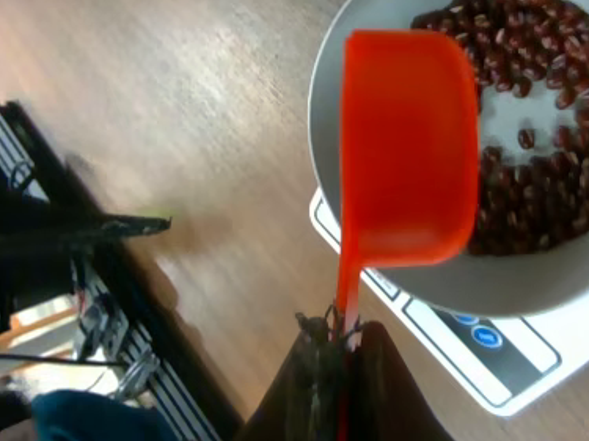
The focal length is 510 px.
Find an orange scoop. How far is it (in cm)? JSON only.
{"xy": [409, 110], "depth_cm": 9.4}
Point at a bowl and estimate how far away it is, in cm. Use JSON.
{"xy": [492, 286], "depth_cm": 17.5}
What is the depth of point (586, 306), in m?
0.209
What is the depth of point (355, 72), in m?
0.096
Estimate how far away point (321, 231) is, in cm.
29.9
